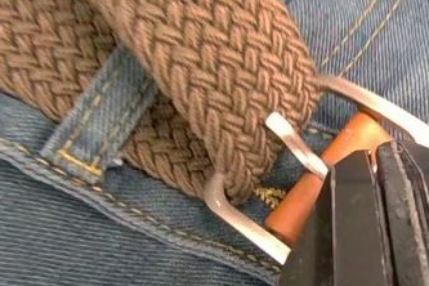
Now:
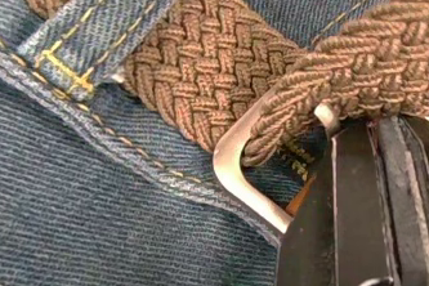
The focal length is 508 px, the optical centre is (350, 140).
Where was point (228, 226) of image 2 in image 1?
[229, 272]
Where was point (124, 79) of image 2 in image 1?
[127, 159]
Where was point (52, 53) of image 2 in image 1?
[65, 151]
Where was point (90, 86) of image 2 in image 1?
[99, 172]
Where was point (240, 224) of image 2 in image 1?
[239, 270]
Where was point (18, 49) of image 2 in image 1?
[41, 153]
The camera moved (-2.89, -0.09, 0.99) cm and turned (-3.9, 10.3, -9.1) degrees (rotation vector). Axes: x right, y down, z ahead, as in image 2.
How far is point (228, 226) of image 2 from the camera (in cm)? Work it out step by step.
Match in image 1: (229, 272)
Lens distortion: small
Without the rotation = (229, 272) rotated by (3.9, -10.3, 9.1) degrees = (112, 214)
Parallax in x = 112 - 228 = -116 px
Pixels from centre = 112 - 350 = -238 px
Depth = (focal length * move right - pixels from centre * move ahead) / parallax = (508 * (-2.89) - (-238) * 0.99) / (-116) = (-1468.12 - (-235.62)) / (-116) = -1232.5 / (-116) = 10.6 cm
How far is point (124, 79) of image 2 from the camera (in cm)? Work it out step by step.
Match in image 1: (127, 159)
Lens distortion: small
Without the rotation = (127, 159) rotated by (3.9, -10.3, 9.1) degrees = (10, 78)
Parallax in x = 10 - 124 = -114 px
Pixels from centre = 10 - 350 = -340 px
Depth = (focal length * move right - pixels from centre * move ahead) / parallax = (508 * (-2.89) - (-340) * 0.99) / (-114) = (-1468.12 - (-336.6)) / (-114) = -1131.52 / (-114) = 9.9 cm
